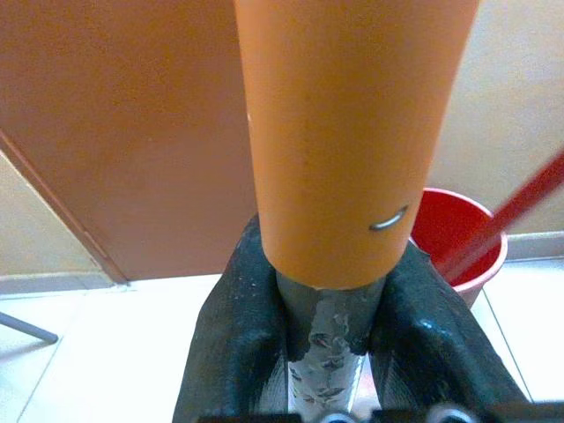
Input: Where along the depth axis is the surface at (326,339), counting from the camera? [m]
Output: Around 0.070 meters
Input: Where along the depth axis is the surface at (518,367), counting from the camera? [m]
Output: Around 0.743 meters
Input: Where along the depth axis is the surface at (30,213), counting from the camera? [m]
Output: Around 0.880 meters
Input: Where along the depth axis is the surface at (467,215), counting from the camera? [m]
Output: Around 0.695 meters
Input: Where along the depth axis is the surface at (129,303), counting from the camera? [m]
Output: Around 1.008 meters
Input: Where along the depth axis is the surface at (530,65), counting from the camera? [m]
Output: Around 0.577 meters
